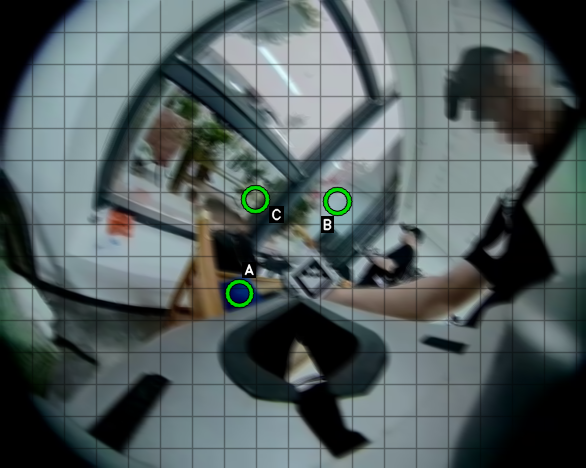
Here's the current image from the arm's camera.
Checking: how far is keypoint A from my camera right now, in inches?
Maybe 9.0in.

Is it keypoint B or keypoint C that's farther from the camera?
Keypoint B.

